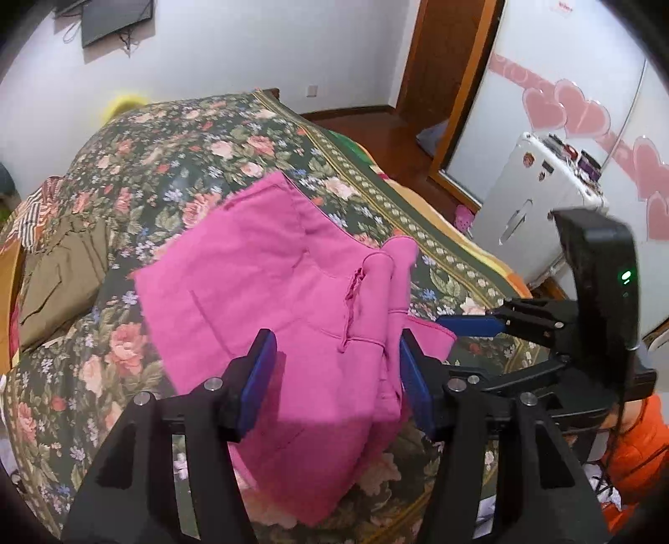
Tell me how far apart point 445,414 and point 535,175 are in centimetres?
89.0

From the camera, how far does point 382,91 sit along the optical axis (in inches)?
74.17

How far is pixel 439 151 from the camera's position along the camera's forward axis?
1.219 metres

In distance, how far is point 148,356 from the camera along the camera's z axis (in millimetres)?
155

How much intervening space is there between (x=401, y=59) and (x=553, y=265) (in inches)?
80.44

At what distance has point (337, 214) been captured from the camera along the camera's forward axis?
0.333 m

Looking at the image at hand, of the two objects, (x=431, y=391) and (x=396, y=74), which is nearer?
(x=431, y=391)

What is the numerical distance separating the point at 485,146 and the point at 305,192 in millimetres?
1137

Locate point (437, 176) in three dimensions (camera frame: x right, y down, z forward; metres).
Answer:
(0.583, -0.534, 1.316)

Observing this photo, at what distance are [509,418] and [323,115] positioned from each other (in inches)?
83.47

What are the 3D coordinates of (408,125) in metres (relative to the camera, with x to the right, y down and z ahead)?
(0.637, -1.268, 1.936)

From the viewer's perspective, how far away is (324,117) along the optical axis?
1.782m

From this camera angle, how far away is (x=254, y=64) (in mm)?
1126

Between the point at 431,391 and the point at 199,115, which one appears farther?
the point at 199,115

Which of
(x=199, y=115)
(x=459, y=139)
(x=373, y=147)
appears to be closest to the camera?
(x=199, y=115)

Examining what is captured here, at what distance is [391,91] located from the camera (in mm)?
1919

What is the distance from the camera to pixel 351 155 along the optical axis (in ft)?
1.459
